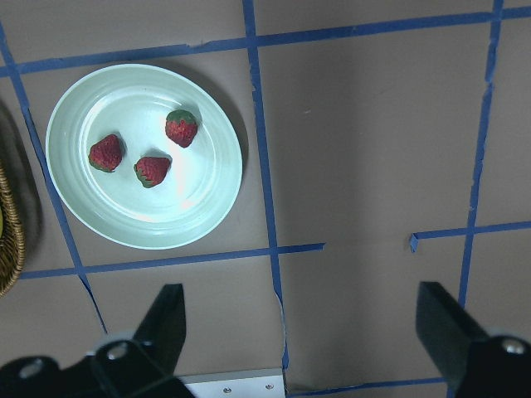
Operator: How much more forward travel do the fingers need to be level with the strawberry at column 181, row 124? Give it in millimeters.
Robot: Something like 231 millimeters.
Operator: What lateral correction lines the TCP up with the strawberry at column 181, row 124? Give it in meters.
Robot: It comes to 0.104 meters left.
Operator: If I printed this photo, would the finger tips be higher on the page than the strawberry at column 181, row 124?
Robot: No.
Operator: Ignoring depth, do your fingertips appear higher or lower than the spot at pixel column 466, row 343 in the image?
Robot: The fingertips are higher in the image.
